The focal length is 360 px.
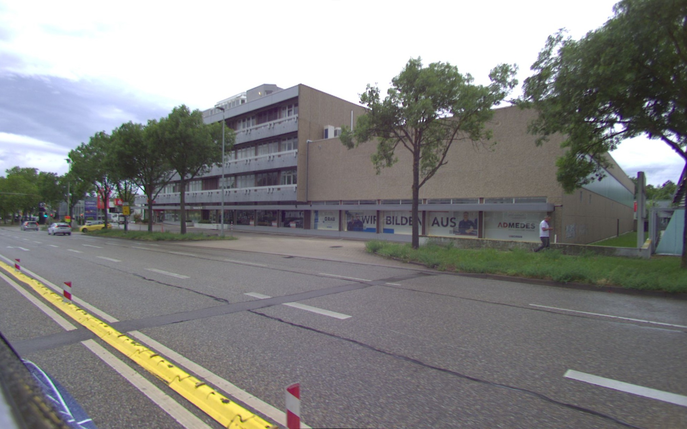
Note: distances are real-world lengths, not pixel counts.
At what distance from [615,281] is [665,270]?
5.80 feet

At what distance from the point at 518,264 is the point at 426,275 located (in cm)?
302

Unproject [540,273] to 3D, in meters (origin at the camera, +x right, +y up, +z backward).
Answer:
(5.58, -1.62, -9.83)

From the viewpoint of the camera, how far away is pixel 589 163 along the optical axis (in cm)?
1353

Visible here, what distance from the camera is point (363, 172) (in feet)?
116

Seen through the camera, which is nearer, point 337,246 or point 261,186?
point 337,246

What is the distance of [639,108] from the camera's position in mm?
9263

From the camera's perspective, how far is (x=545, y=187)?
965 inches

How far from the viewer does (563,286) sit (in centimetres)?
929

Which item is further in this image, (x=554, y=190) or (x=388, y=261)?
(x=554, y=190)

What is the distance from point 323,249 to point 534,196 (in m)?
15.7

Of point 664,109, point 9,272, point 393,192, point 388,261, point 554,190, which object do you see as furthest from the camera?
point 393,192

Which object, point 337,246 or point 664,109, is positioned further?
point 337,246

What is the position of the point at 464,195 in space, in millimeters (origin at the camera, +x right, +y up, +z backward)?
(10054, 1355, -28344)

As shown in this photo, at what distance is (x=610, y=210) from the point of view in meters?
45.0

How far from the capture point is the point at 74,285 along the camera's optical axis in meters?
8.44

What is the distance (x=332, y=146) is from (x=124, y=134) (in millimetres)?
19390

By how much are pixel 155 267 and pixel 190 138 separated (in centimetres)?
1881

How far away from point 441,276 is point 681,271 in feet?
19.5

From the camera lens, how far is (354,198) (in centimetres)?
3598

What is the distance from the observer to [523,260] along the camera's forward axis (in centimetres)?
1195

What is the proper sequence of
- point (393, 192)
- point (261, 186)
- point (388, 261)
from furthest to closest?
point (261, 186)
point (393, 192)
point (388, 261)

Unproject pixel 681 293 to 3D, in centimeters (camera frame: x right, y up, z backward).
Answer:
(747, -169, -778)
